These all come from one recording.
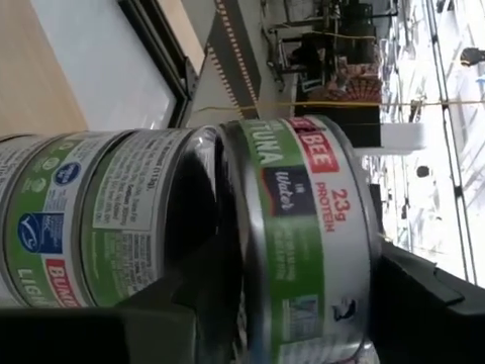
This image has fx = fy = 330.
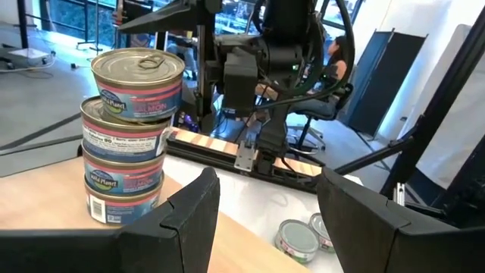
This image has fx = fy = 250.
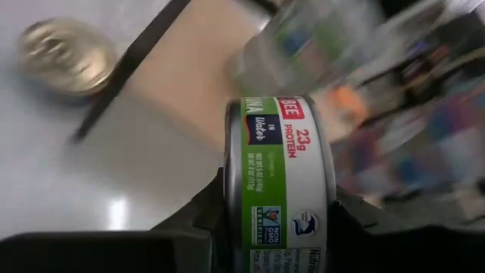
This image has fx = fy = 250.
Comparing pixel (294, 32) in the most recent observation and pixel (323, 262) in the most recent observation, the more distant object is pixel (294, 32) in the most recent observation.
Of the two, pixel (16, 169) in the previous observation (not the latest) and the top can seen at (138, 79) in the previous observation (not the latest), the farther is pixel (16, 169) in the previous observation (not the latest).
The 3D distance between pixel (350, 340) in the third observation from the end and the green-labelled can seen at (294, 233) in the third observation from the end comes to 0.03 m.
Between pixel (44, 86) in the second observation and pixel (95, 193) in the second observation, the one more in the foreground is pixel (95, 193) in the second observation.
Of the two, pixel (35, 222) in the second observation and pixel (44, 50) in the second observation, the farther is pixel (44, 50) in the second observation.
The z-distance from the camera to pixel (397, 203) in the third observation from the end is 4.46 m.
